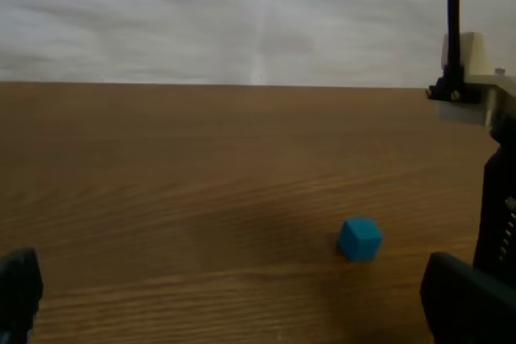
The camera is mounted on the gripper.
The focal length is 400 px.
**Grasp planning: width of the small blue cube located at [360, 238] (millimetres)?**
39mm

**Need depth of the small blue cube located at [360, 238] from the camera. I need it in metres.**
0.349m

